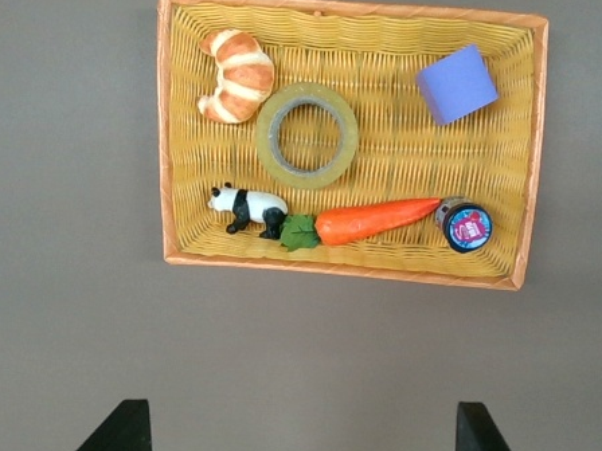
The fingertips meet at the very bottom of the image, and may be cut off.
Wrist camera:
1. Euclidean distance, fingertips → the panda?
(A) 17.6 inches
(B) 3.9 inches
(C) 1.8 inches
(D) 8.2 inches
A
2. How far do I need to slide sideways to line up with the tape?
(A) left by 1.2 inches
(B) right by 1.2 inches
A
3. In the wrist-mounted camera's picture, how far above or below the tool's aim does the tape appear?
(A) up by 7.0 inches
(B) down by 7.0 inches
A
